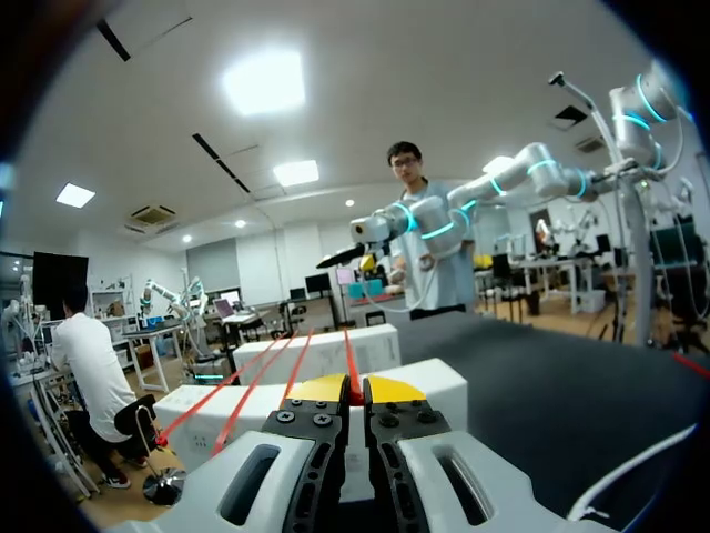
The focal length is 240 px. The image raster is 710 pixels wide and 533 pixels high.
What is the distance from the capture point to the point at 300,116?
1918 millimetres

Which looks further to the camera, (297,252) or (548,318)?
(297,252)

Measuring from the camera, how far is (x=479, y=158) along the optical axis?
11.077ft

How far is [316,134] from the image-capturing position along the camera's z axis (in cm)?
233.4

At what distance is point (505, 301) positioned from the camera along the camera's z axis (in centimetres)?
406.1

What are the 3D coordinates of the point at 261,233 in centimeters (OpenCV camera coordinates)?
(-234.2, -96.8, 516.2)

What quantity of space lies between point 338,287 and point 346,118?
3.626 meters

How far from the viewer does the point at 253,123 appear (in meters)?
1.819

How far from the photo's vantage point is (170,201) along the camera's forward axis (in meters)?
2.596

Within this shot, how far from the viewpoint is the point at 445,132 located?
2594mm

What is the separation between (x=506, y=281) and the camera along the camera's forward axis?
252.2 centimetres

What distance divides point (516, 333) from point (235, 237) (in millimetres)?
5830

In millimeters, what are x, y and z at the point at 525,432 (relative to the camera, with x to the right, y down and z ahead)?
(183, 175, 167)

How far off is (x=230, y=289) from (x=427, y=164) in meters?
5.088

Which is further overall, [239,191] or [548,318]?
[239,191]

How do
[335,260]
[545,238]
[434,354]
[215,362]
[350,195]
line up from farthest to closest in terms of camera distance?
1. [350,195]
2. [545,238]
3. [215,362]
4. [335,260]
5. [434,354]

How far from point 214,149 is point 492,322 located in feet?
9.392

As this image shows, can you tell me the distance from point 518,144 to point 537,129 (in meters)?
0.590

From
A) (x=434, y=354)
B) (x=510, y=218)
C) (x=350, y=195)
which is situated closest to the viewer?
(x=434, y=354)

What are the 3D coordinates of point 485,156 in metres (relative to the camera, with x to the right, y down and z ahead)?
(2.168, -2.060, 3.287)

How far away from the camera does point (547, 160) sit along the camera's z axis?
1.730 feet

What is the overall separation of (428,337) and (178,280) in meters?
6.193
